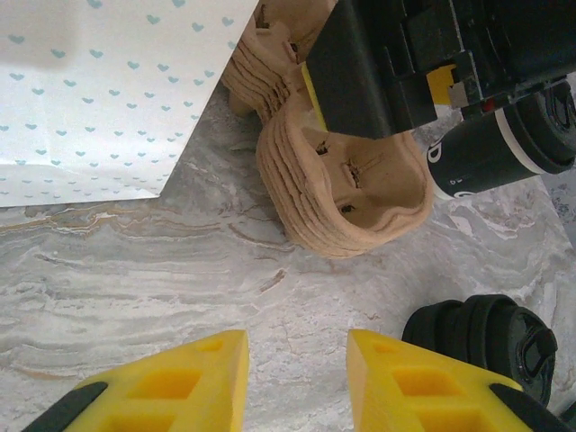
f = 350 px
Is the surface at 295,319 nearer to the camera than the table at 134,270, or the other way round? That's the table at 134,270.
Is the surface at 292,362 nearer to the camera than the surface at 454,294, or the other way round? That's the surface at 292,362.
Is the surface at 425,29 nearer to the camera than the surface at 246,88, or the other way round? That's the surface at 425,29.
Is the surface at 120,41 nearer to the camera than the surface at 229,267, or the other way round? That's the surface at 120,41.
